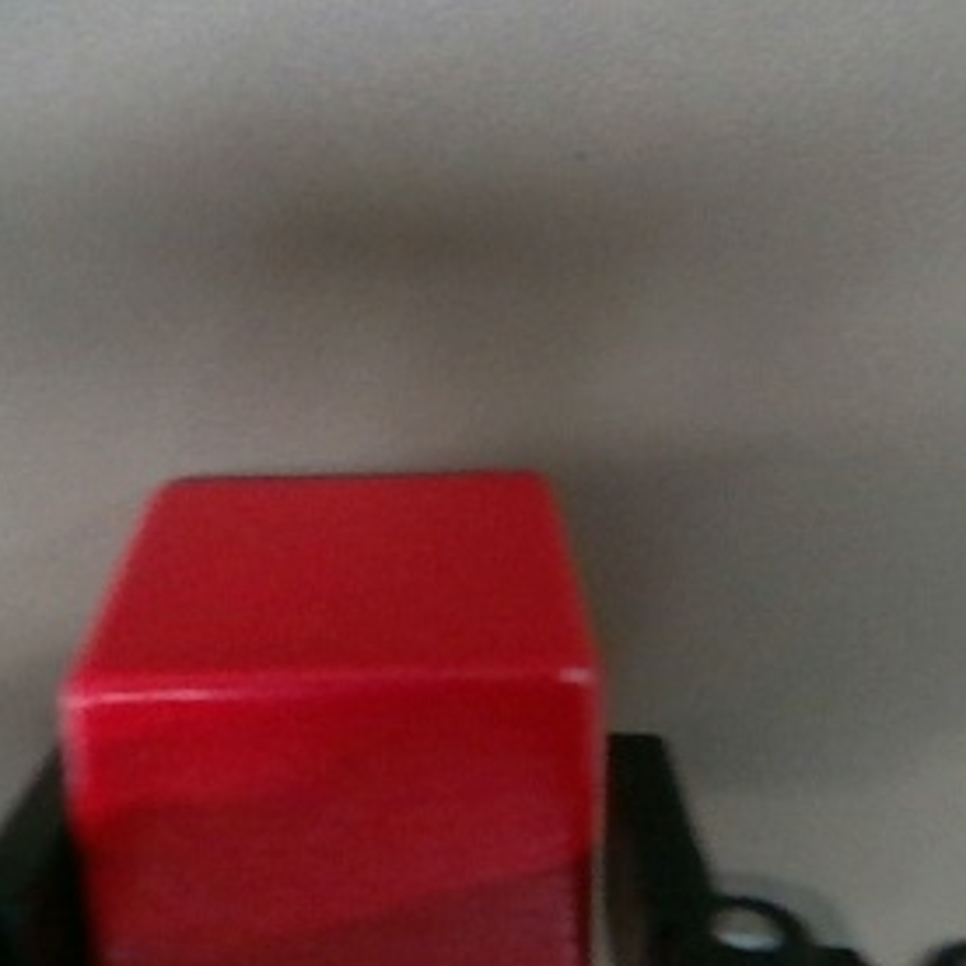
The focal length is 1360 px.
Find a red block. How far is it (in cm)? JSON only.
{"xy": [334, 698], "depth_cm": 12.5}
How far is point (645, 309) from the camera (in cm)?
15.5
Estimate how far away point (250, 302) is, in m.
0.153
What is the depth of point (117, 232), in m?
0.150
